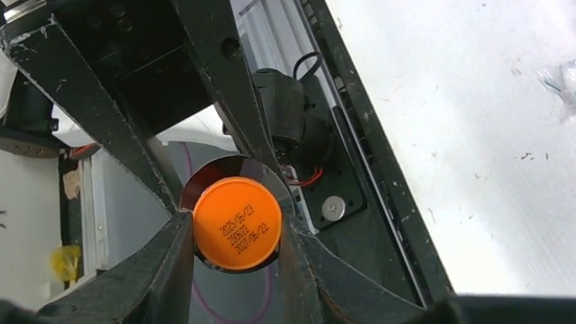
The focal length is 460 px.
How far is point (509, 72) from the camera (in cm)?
43.1
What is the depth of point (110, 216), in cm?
86.8
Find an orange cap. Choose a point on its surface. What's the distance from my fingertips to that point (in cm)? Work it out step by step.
Where the fingertips would meet: pixel (235, 224), depth ≈ 14.9 cm
Orange cap: pixel (237, 213), depth ≈ 14.0 cm
Forward = object depth − fingertip depth = 14.0 − 14.9 = -0.9 cm
Right of the fingertips ≈ 0.1 cm
Down from the fingertips ≈ -0.4 cm
Total distance = √(forward² + right² + down²) = √((-0.9)² + 0.1² + (-0.4)²) = 1.0 cm
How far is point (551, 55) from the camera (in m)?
0.409
